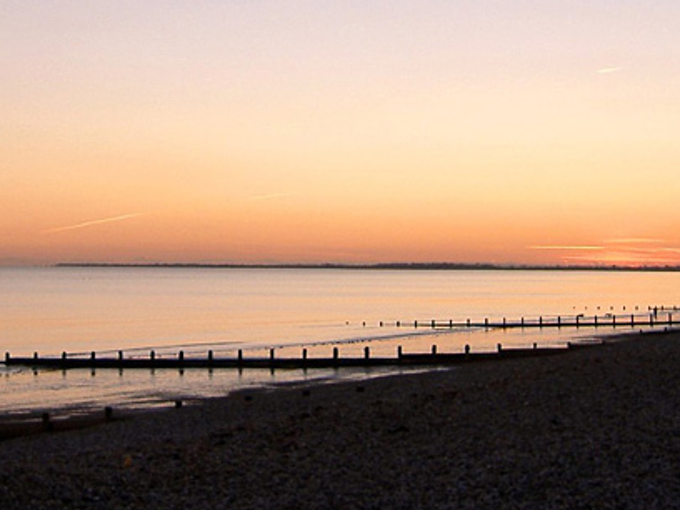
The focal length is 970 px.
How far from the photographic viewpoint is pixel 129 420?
115ft

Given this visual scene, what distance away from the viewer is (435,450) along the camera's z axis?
22.4m

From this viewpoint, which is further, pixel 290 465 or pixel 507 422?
pixel 507 422

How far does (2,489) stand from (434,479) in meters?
8.49

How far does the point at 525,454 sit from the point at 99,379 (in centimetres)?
3666

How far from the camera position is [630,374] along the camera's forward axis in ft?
116

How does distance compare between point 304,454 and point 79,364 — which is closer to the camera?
point 304,454

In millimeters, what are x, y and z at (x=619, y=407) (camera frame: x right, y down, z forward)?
(7453, 4097, 27323)

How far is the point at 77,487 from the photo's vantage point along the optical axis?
19.2m

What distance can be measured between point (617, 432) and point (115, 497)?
1165 cm

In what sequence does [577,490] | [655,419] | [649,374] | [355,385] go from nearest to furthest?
1. [577,490]
2. [655,419]
3. [649,374]
4. [355,385]

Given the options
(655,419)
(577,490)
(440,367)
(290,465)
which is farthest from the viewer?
(440,367)

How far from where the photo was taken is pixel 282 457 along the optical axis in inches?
875

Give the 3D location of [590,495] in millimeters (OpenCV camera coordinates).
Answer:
(4266, 4131, 17423)

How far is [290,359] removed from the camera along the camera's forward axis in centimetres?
6008

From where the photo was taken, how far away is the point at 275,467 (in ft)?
69.3

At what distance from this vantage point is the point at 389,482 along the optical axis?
63.5 feet

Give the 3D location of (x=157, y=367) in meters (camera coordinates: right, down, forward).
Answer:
(-11.01, 6.81, 58.24)

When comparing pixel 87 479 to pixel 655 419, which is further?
pixel 655 419

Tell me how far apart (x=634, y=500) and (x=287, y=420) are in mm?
12874

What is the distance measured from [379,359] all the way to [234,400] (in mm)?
19676

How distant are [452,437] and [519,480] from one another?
540 cm

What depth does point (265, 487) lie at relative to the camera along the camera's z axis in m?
19.2
